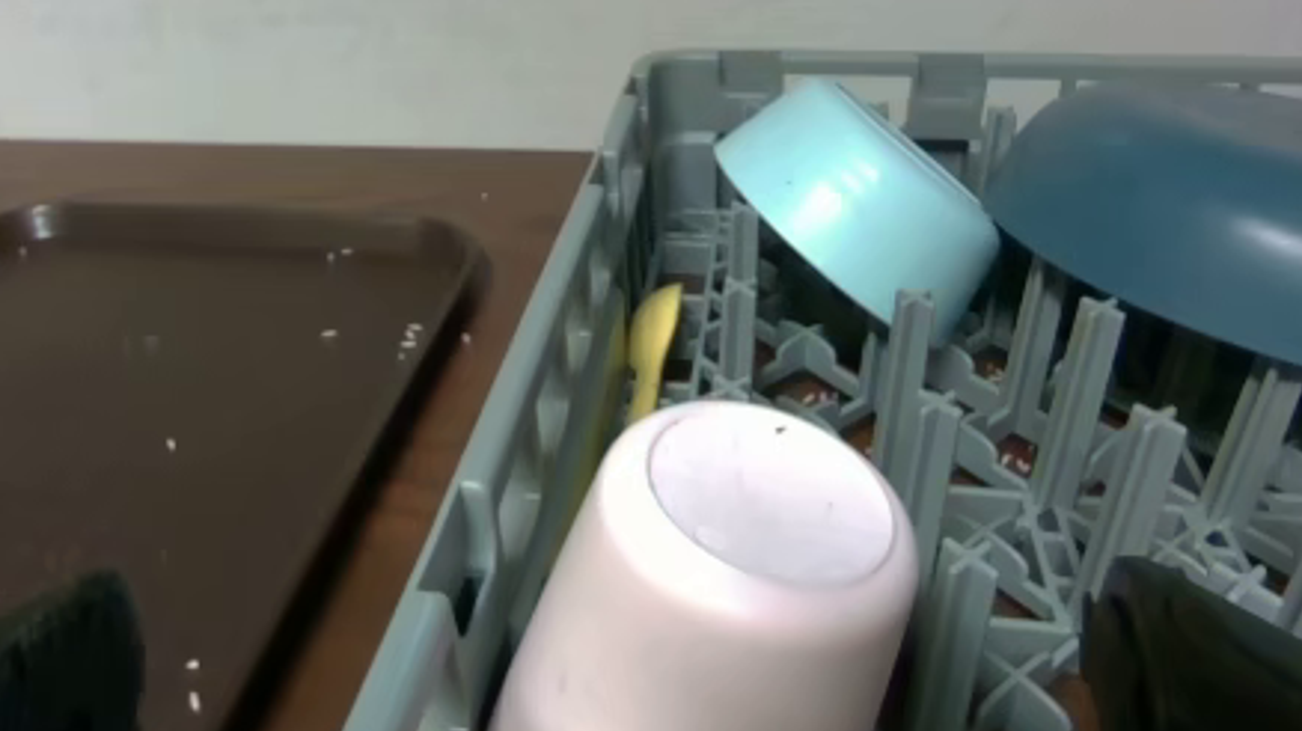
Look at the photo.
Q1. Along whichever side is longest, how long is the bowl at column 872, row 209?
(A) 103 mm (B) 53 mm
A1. (A) 103 mm

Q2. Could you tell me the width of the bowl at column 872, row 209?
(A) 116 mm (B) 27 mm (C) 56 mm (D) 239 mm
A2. (C) 56 mm

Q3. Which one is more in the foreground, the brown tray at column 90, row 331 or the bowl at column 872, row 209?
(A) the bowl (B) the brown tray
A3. (A) the bowl

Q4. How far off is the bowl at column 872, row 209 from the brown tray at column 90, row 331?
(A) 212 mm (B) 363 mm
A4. (B) 363 mm

